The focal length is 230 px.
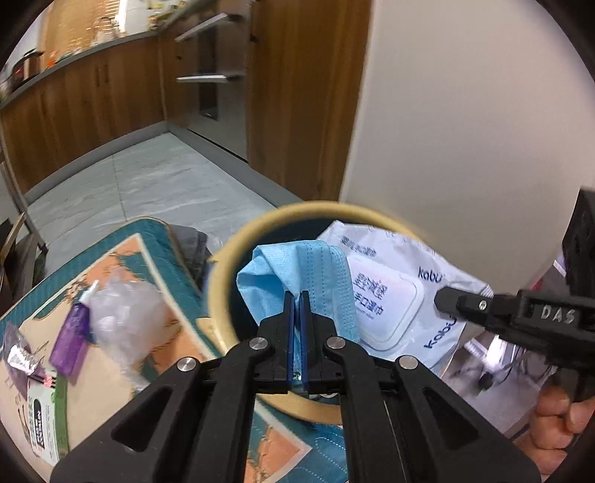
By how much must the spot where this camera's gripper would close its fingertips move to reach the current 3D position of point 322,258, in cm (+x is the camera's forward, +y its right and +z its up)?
(0.6, 1.7, 2.6)

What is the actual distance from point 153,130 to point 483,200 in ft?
5.62

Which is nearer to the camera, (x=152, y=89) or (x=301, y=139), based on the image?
(x=301, y=139)

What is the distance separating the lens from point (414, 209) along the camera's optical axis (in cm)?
25.9

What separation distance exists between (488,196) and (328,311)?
0.21 meters

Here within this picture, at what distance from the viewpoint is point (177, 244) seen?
346mm

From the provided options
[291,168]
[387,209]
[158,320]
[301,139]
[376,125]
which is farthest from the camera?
[291,168]

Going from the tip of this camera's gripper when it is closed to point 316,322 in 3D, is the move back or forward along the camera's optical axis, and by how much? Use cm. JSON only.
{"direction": "back", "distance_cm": 3.8}

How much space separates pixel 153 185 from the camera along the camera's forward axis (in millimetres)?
804

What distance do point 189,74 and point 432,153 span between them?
1046 millimetres

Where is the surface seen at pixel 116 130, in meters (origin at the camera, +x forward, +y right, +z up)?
(1.001, -1.147, 0.732)

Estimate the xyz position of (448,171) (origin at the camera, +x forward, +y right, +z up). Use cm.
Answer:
(20.2, 17.0, 8.0)

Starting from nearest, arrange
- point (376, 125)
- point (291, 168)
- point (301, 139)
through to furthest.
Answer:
point (376, 125) < point (301, 139) < point (291, 168)

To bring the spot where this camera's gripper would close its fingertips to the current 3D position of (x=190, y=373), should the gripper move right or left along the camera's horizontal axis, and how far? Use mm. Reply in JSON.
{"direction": "left", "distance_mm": 33}

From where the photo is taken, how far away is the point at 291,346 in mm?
79

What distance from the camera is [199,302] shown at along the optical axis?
228 mm

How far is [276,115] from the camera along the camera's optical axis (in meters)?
0.51

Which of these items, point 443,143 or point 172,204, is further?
point 172,204

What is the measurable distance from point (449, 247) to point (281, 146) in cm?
46.1

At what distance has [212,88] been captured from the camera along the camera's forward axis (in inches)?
25.73

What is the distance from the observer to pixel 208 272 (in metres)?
0.22

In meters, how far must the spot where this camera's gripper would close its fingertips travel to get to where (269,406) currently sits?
0.10

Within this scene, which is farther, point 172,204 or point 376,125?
point 172,204

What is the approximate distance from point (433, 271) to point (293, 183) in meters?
0.49

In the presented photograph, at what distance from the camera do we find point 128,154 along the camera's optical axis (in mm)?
1055

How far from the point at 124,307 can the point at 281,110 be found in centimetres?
51.8

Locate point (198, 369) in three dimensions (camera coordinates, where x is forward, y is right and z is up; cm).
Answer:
(6.2, -3.1, -4.1)
